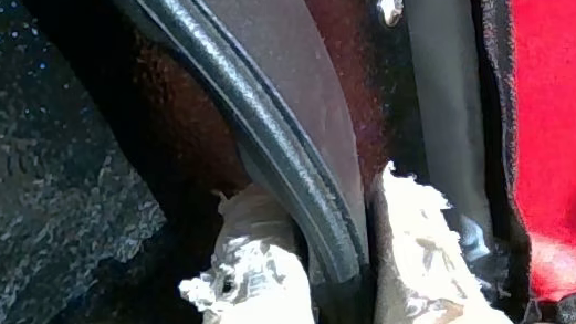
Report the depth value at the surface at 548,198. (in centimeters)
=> About 25.4 centimeters.
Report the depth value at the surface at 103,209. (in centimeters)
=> About 12.0 centimeters.
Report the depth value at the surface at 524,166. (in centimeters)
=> About 24.4 centimeters.
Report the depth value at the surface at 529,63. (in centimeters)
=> About 22.1 centimeters.
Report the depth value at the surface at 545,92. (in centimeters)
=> About 22.6 centimeters.
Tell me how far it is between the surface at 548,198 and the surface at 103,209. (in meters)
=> Roughly 0.182 meters.
